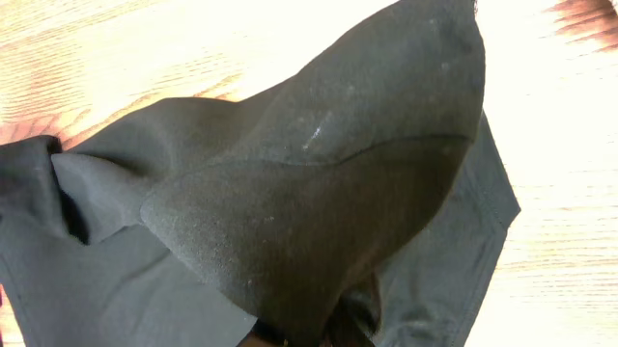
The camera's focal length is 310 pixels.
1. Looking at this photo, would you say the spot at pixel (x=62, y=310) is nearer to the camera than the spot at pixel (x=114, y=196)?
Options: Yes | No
No
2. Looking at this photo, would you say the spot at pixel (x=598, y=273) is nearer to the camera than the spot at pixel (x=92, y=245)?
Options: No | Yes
Yes
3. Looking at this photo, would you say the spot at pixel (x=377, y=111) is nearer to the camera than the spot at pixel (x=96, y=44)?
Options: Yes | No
Yes
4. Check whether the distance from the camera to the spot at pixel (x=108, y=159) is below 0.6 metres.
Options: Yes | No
Yes
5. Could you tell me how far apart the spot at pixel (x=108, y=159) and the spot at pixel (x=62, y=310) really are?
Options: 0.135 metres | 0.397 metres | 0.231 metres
0.231 metres
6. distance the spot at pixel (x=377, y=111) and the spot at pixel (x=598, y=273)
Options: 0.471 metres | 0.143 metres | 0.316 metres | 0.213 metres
0.213 metres
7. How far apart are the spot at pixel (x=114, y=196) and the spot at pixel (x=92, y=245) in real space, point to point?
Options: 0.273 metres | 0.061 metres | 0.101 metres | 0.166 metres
0.101 metres
